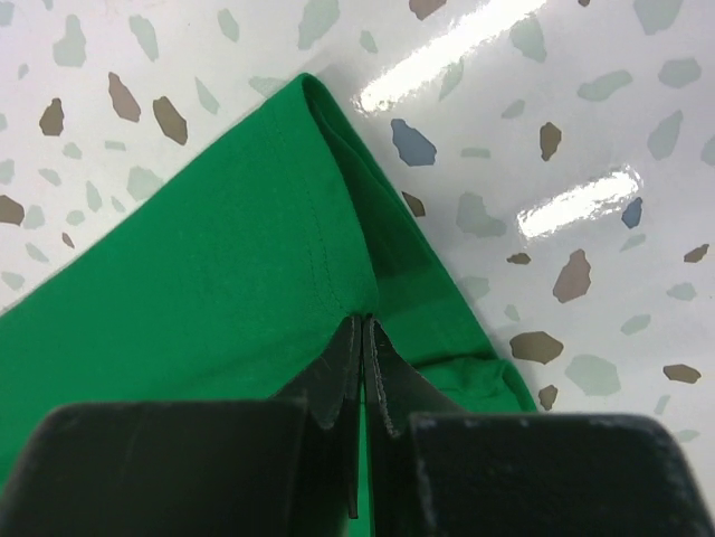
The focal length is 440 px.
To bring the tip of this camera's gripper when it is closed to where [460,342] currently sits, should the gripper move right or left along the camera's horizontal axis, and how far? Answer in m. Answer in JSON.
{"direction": "right", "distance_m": 0.041}

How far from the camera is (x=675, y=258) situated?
162 mm

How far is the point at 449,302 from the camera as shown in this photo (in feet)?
0.60

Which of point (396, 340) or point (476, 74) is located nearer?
point (476, 74)

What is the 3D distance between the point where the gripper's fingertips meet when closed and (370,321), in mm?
12

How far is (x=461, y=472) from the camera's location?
0.03 meters

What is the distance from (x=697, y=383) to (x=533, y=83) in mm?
137

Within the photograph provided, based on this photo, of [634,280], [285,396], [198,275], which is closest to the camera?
[285,396]

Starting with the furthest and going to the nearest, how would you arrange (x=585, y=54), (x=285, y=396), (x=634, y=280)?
(x=634, y=280), (x=585, y=54), (x=285, y=396)

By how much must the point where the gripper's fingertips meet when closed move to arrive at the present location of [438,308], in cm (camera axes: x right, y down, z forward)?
(3.1, -0.4, 3.4)

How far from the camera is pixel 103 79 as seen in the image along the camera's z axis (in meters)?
0.18

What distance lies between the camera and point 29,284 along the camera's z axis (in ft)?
0.78

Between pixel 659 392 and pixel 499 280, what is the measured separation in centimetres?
8.3

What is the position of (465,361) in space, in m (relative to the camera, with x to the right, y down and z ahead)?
(0.042, 0.037, 0.187)

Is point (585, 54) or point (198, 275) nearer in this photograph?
point (585, 54)

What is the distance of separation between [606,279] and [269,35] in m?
0.16

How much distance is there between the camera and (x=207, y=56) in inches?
6.75

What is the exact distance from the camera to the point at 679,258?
16.1 cm

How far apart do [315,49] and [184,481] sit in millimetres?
164

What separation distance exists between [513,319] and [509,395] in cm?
3.2

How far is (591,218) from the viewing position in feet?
0.53

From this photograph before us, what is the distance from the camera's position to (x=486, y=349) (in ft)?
0.61

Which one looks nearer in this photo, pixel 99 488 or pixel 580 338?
pixel 99 488

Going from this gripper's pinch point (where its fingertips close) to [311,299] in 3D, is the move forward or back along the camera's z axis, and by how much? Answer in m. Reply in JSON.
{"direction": "forward", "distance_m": 0.030}

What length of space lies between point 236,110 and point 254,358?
106 millimetres

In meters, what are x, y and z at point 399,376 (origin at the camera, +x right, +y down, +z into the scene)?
(0.007, 0.021, 0.092)

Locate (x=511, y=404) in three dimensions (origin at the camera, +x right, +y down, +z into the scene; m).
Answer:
(0.061, 0.054, 0.183)
